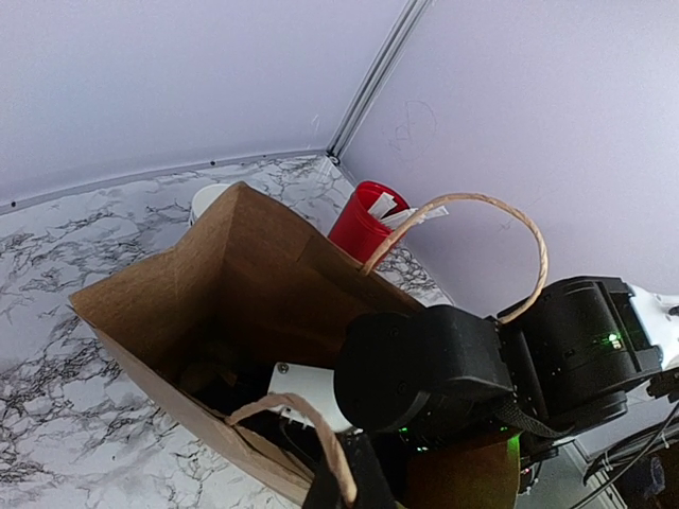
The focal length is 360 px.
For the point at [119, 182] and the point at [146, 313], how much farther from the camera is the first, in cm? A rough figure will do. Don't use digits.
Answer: thirty-four centimetres
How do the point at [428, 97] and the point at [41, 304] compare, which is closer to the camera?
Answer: the point at [41, 304]
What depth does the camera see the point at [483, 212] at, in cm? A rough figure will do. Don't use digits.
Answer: seventy centimetres
